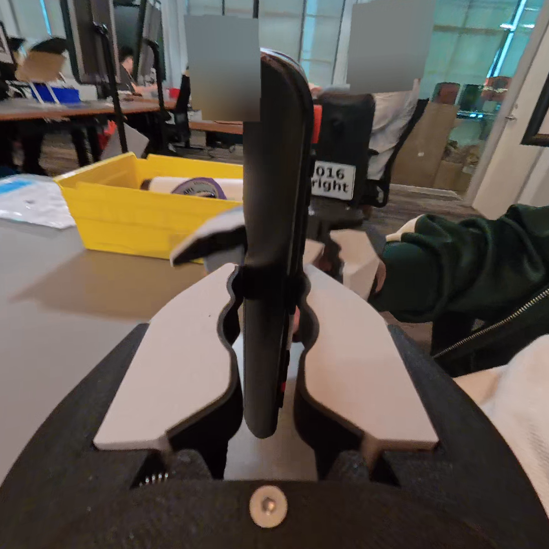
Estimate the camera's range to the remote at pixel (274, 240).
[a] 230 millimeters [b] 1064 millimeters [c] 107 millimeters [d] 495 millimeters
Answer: [c]
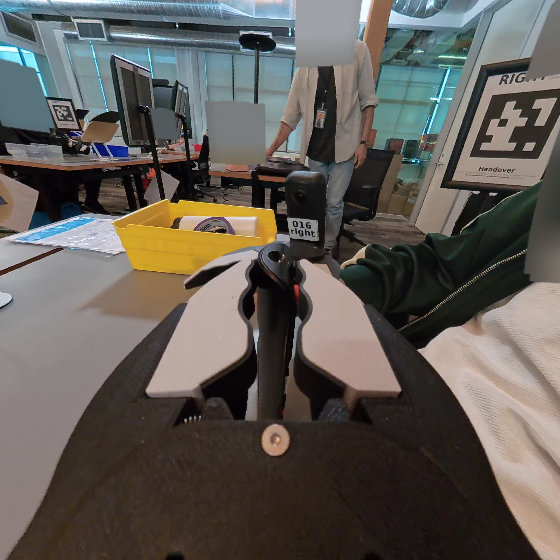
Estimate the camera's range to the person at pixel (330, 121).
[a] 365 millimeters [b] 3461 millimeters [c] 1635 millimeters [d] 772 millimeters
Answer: [c]
